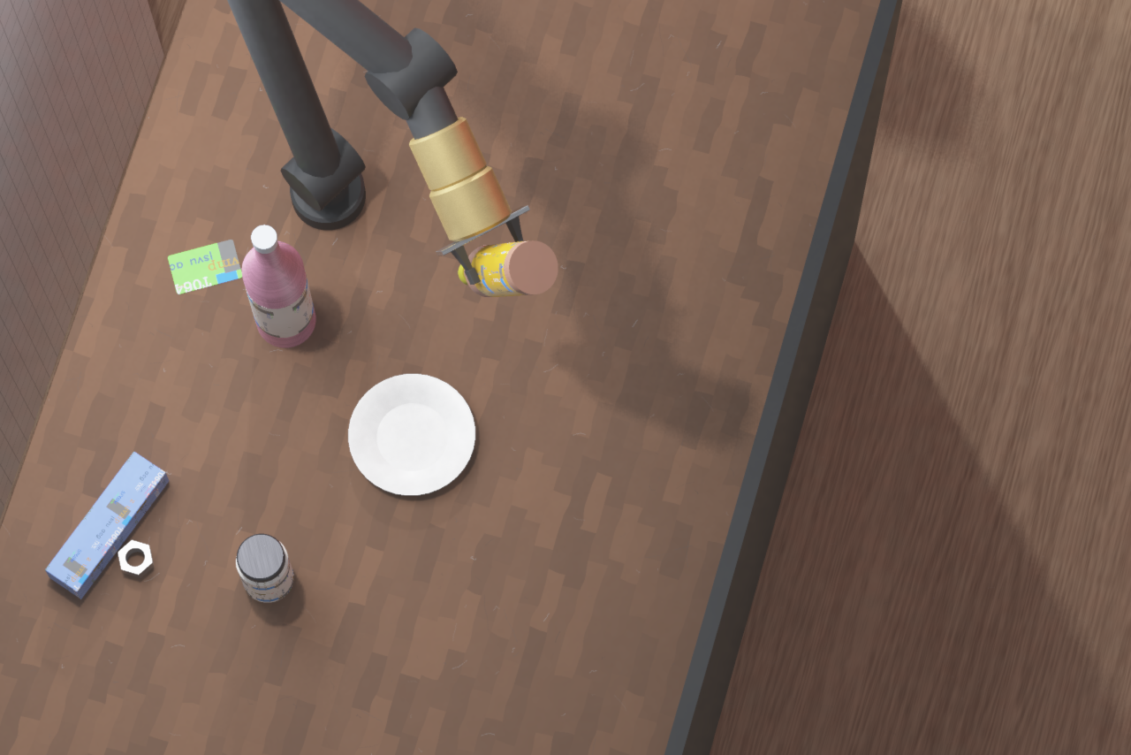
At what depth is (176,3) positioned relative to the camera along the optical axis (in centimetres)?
553.4

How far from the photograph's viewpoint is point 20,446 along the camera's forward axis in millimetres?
5277

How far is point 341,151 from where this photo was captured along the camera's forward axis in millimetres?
4317

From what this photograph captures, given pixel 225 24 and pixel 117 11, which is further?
pixel 117 11

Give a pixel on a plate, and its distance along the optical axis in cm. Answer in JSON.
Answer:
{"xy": [412, 434], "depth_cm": 433.4}

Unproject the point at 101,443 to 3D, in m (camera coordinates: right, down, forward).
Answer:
(-0.583, 0.083, 4.339)

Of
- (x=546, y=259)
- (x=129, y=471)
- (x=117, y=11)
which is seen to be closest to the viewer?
(x=546, y=259)

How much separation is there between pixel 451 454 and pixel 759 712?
103.3 centimetres

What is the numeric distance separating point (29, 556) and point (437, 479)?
1.693 ft

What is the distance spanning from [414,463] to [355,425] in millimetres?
88

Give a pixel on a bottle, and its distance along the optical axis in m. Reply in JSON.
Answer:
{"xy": [512, 269], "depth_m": 3.932}

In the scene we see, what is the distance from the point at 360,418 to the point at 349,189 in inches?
11.83

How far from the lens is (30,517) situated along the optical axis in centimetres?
431.0

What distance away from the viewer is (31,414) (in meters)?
5.287

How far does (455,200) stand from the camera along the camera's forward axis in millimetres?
3972

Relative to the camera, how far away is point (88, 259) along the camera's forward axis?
5.380 meters

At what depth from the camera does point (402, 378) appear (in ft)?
14.254

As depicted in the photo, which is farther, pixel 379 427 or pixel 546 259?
pixel 379 427

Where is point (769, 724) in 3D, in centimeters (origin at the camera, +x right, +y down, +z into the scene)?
(30.4, 51.8, 516.0)
